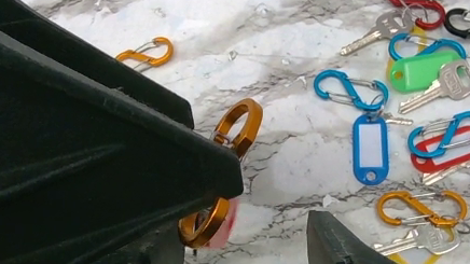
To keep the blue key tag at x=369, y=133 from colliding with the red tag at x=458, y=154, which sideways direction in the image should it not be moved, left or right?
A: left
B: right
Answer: B
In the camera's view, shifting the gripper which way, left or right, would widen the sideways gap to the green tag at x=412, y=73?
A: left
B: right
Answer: A
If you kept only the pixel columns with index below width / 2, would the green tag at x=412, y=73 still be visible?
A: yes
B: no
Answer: B
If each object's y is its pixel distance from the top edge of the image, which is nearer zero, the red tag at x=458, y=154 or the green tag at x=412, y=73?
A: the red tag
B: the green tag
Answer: B
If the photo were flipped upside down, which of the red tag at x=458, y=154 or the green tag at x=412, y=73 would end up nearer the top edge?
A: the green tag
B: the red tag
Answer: B
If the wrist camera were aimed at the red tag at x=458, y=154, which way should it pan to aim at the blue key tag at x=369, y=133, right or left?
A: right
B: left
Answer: B
